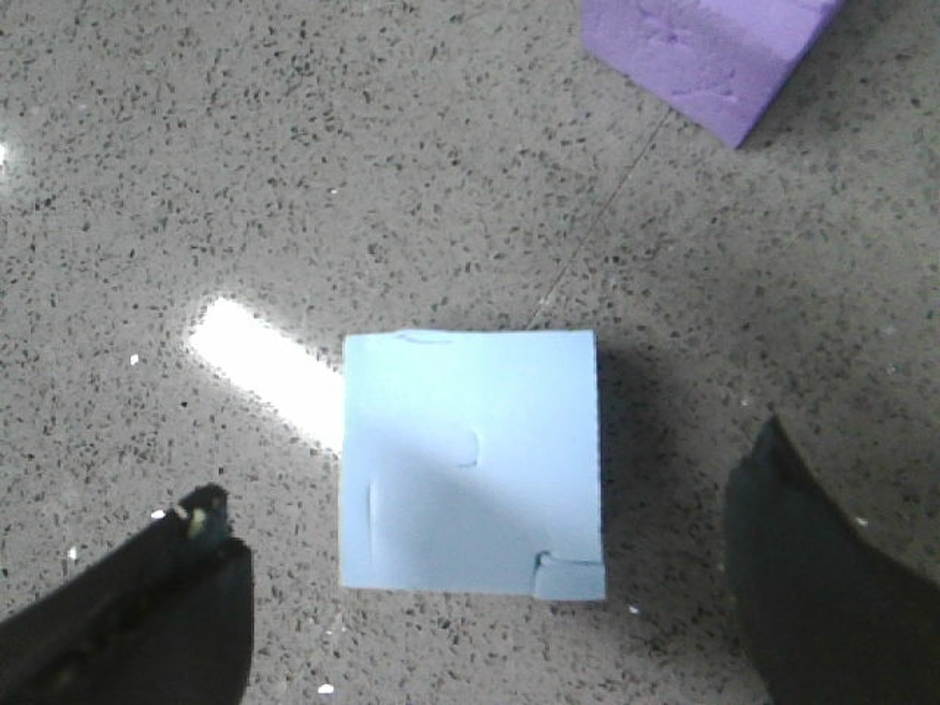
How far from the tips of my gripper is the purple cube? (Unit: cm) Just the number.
13.8
